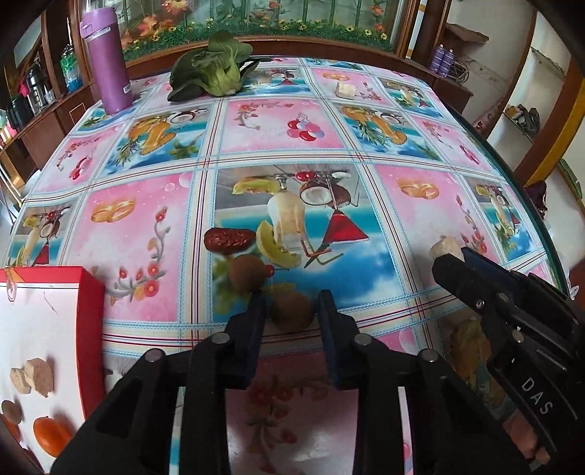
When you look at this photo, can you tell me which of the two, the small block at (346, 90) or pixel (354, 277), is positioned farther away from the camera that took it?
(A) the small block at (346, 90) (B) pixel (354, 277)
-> (A)
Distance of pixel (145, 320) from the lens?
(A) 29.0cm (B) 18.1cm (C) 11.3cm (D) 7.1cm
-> (C)
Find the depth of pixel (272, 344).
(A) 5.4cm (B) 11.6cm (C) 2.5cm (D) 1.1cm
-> (B)
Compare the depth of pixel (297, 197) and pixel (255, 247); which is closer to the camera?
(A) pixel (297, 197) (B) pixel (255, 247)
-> (B)
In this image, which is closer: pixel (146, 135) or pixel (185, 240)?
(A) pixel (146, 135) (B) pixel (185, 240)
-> (B)
